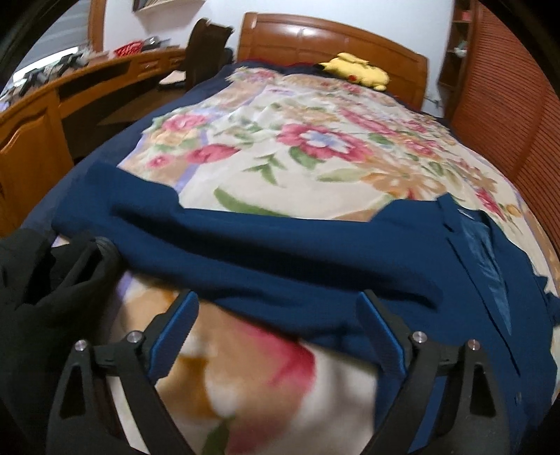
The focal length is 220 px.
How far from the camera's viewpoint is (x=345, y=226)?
19.7 cm

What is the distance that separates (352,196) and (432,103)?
1.95 metres

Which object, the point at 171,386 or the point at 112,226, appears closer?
the point at 171,386

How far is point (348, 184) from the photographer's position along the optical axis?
0.987 ft

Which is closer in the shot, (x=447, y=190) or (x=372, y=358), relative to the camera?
(x=372, y=358)

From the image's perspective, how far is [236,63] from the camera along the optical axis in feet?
3.42

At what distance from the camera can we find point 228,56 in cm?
106.4

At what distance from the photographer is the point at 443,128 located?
952 mm

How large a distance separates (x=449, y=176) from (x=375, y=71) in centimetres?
109.9

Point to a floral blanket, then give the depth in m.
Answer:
(297, 150), 0.357 m

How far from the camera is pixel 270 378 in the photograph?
0.12m

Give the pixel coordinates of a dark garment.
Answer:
[46,301]

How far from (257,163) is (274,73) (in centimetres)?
109.2

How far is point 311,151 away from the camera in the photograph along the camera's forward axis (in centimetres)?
36.1

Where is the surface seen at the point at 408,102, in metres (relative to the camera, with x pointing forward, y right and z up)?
(1.235, 1.027, 1.028)

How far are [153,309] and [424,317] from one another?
0.731 ft

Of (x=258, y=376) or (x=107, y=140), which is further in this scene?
(x=107, y=140)

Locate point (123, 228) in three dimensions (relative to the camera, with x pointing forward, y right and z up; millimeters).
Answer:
(175, -156, 4)

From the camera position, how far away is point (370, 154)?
1.318ft
